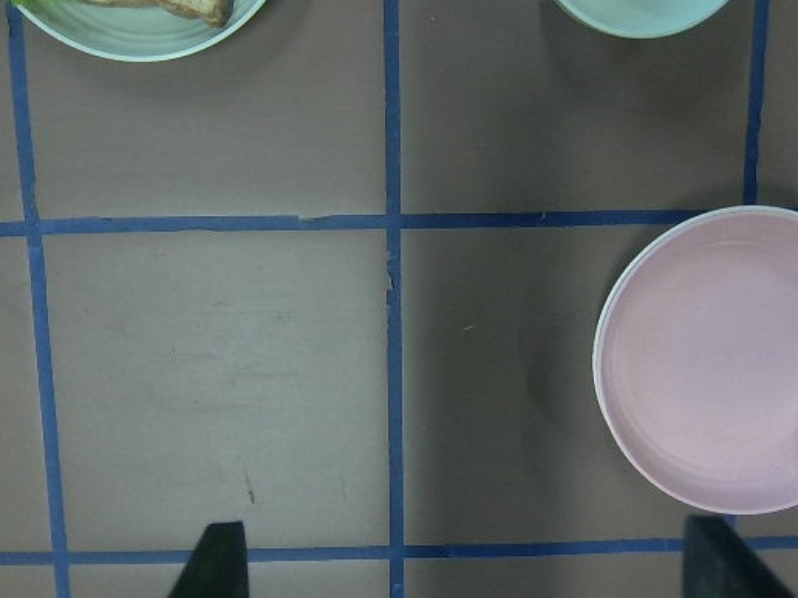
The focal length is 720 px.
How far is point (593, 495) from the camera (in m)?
0.52
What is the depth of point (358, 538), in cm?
51.7
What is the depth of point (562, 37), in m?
0.47
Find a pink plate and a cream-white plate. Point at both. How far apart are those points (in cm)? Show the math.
Pink plate: pixel (715, 394), depth ~ 49.8 cm
Cream-white plate: pixel (124, 34), depth ~ 45.4 cm
Offset in the image plane ~ 45.8 cm
Depth offset = 49.8 - 45.4 = 4.4 cm
Distance = sqrt(offset in the image plane**2 + depth offset**2) = sqrt(45.8**2 + 4.4**2) = 46.0 cm
